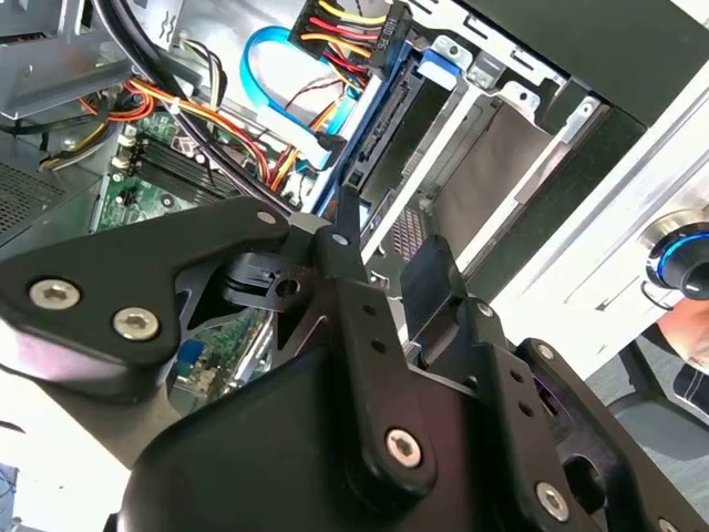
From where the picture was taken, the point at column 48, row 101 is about 9in away.
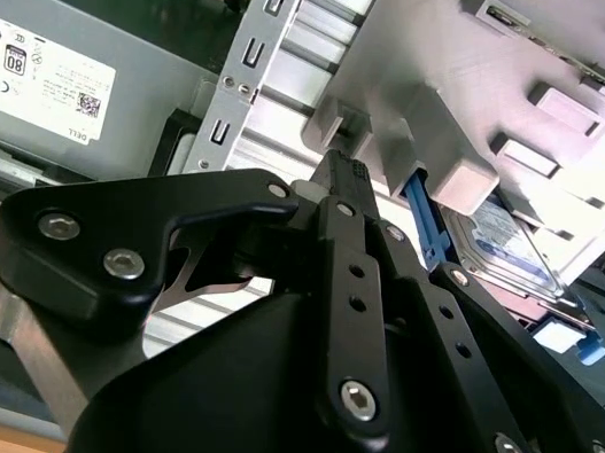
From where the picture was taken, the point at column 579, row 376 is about 67in away.
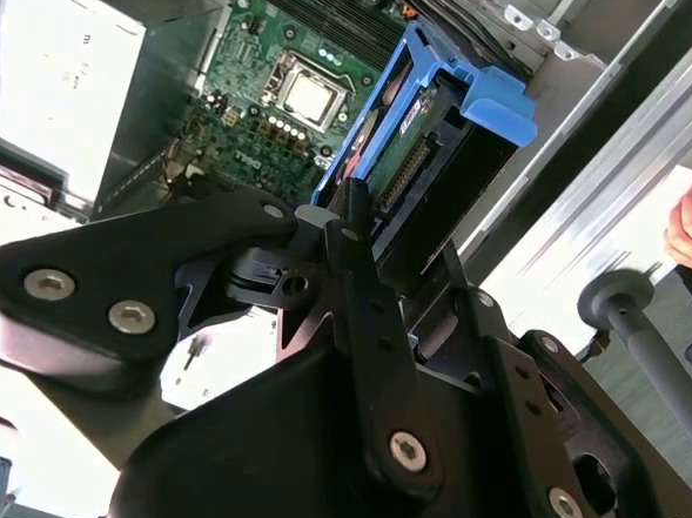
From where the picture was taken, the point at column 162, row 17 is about 11in away.
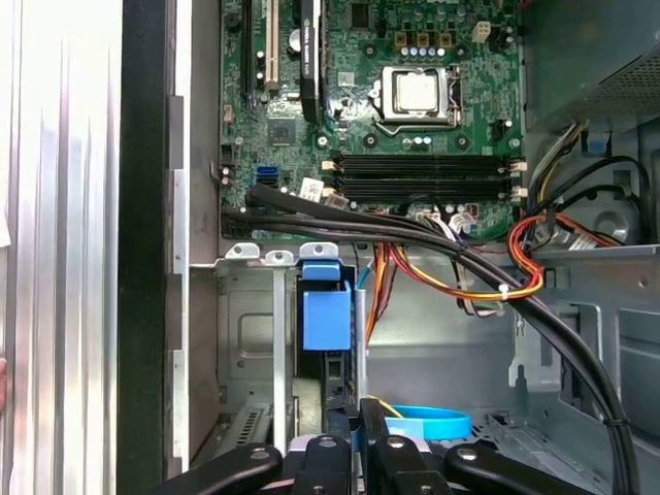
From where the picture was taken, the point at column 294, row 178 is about 13in away.
